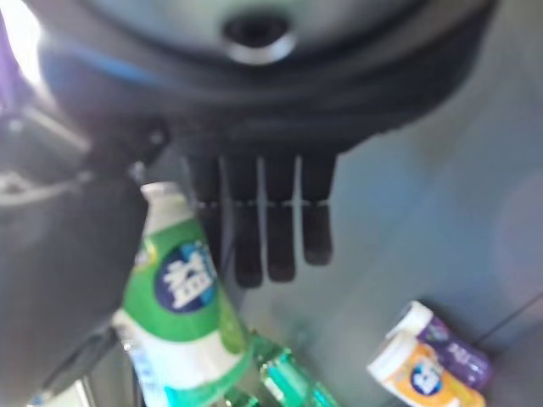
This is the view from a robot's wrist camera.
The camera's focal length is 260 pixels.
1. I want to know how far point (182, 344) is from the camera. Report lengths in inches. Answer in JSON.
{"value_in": 3.3}
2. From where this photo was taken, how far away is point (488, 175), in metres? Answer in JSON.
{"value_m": 0.224}
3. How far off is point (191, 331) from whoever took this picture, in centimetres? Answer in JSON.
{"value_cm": 8.4}
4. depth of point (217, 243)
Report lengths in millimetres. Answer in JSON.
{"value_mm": 114}
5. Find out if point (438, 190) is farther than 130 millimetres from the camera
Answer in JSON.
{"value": true}
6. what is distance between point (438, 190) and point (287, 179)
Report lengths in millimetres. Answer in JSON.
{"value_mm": 224}
